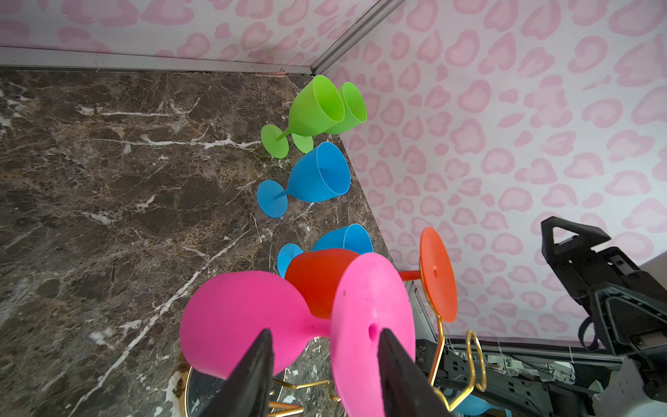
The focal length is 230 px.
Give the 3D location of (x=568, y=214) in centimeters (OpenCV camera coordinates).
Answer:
(61.1, 1.4, 58.1)

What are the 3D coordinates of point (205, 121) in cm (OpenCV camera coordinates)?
(-20.8, -14.2, 40.9)

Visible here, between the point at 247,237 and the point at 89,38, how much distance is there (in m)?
0.33

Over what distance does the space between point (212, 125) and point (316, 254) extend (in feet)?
1.00

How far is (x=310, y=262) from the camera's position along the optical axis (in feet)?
0.88

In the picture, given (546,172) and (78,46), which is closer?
(78,46)

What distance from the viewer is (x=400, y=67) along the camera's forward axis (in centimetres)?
64.4

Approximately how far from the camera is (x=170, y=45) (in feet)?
1.27

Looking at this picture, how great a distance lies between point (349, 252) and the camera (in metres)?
0.27

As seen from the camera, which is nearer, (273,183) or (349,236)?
(349,236)

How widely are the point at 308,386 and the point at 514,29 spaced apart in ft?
2.64

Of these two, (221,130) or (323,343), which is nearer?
(221,130)

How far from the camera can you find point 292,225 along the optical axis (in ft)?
1.64

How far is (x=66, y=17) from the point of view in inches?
10.77

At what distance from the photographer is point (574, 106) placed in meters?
0.51

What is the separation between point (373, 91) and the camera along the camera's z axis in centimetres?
70.4

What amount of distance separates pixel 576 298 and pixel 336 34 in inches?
27.64

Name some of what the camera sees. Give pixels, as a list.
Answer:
- red wine glass [317, 278]
- pink wine glass [235, 317]
